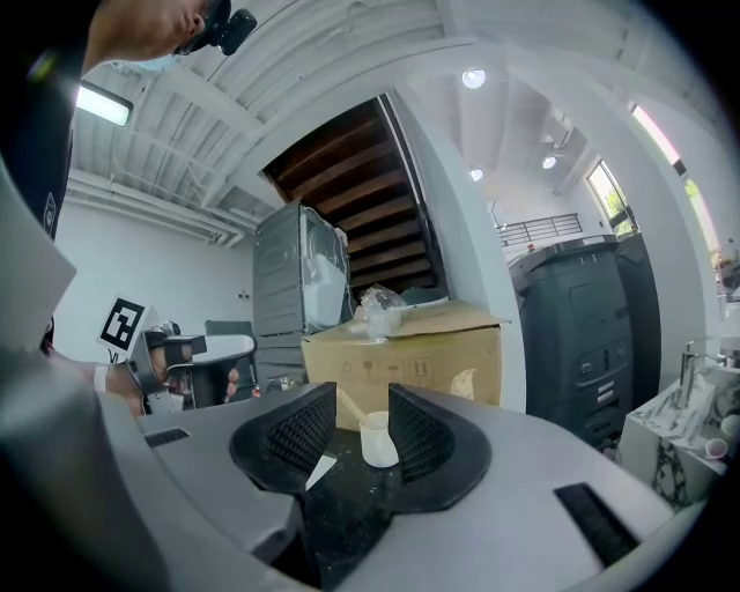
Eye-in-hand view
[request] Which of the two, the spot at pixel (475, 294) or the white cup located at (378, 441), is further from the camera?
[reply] The spot at pixel (475, 294)
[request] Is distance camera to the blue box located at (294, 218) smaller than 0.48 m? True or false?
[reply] I can't answer that: there isn't a blue box in the photo.
